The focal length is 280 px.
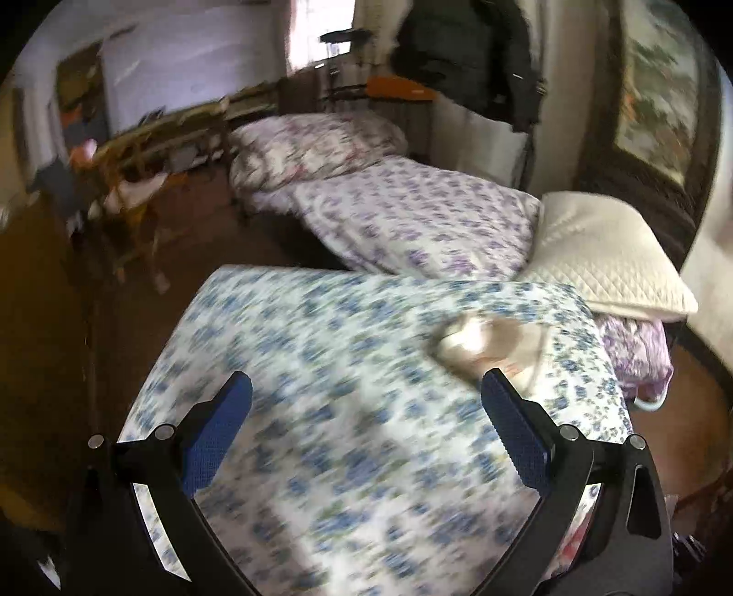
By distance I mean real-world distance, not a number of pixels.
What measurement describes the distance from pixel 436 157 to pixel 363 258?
1184 millimetres

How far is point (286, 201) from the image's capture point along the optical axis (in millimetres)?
987

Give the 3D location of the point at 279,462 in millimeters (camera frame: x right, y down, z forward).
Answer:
(-64, 123, 172)

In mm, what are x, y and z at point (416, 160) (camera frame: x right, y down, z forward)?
(325, -879, 1699)

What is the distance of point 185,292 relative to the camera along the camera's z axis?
1.074 metres

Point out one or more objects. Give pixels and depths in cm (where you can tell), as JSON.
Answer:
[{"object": "dark coat", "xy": [462, 50]}, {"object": "purple-flowered bed", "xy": [412, 220], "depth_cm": 75.9}, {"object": "framed painting", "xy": [660, 87]}]

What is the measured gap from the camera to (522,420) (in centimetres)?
7.5

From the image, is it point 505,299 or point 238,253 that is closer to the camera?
point 505,299

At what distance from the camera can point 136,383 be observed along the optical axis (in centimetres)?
71.4

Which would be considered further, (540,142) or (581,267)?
(540,142)

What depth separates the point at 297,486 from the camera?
15.9cm

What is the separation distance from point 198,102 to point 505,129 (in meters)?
2.874

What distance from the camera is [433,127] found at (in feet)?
4.777

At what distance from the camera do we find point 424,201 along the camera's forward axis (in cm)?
96.9

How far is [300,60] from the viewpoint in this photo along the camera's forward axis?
2.082 meters

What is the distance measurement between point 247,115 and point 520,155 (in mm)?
2961

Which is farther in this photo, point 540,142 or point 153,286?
point 153,286

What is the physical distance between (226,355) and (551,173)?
4.563 feet
